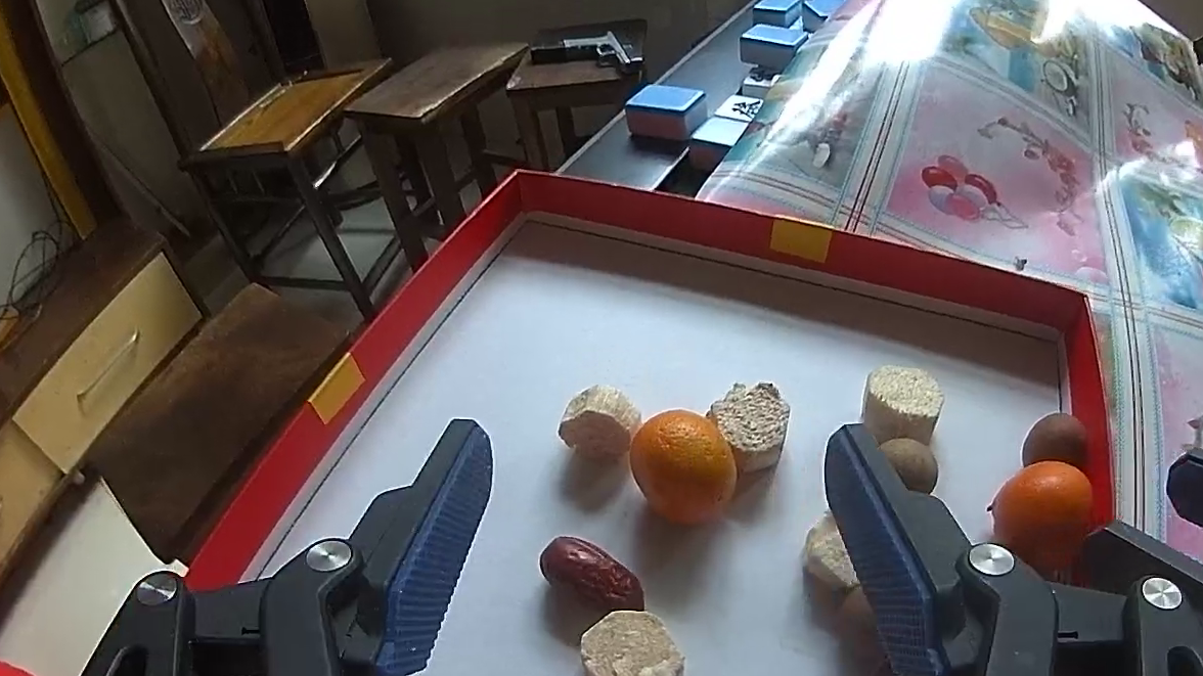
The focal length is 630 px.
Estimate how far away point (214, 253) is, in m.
1.46
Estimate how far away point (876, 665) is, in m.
0.15
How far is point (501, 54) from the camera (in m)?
1.29
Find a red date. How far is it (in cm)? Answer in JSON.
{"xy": [590, 573], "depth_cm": 16.2}
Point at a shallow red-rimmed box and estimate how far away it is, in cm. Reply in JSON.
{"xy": [865, 251], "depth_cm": 24.5}
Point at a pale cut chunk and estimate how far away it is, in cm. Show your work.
Position in the image: (752, 424)
Edges: (733, 385), (777, 461)
Size in pixels = √((777 − 733)² + (461 − 385)²) = 88 px
Actual size ≈ 2.8 cm
Depth = focal length × actual size / size in pixels = 630 × 2.8 / 88 = 20.0 cm
